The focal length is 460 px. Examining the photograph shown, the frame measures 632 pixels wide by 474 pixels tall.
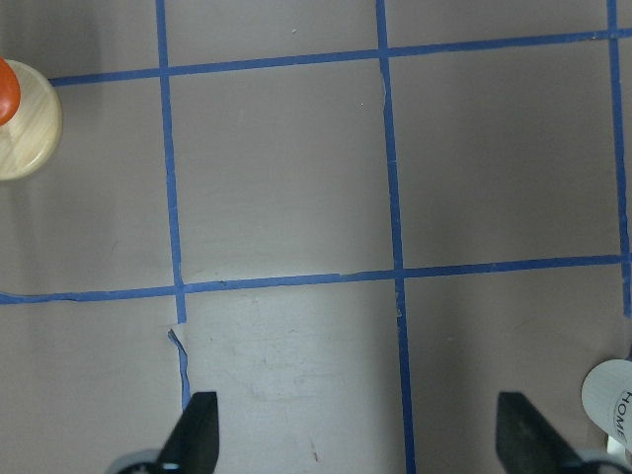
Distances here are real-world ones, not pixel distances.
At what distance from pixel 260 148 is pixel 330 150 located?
0.076 meters

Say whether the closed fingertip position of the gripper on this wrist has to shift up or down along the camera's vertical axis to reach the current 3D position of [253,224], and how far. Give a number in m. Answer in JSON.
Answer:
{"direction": "up", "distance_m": 0.071}

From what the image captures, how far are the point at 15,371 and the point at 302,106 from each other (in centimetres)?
43.6

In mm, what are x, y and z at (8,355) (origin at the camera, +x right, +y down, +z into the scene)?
(-350, 134, 510)

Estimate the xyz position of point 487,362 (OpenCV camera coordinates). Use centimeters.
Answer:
(18.0, 13.7, 49.2)

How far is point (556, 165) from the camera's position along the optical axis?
48.6 cm

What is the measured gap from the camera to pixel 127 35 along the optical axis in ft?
1.636

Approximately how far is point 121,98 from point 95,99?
3.0cm

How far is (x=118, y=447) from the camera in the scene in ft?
1.665

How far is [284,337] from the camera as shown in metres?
0.499

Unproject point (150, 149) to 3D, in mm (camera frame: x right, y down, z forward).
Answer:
(-186, -95, 500)

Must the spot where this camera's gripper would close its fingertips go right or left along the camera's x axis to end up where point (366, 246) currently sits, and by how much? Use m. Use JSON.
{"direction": "right", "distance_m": 0.038}

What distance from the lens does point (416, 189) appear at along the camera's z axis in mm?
491

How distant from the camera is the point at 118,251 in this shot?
1.652ft

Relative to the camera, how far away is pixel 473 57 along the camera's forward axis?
0.486 m

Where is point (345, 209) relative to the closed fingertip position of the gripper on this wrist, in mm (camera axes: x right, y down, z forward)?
(15, -87, 334)

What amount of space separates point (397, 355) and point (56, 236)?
1.303 ft

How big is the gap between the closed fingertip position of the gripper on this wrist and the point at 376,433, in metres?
0.375

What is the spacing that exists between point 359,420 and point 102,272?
1.072 feet

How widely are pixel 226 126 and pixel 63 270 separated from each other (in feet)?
0.790

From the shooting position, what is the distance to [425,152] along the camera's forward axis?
49.0 centimetres

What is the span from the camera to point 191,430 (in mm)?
121
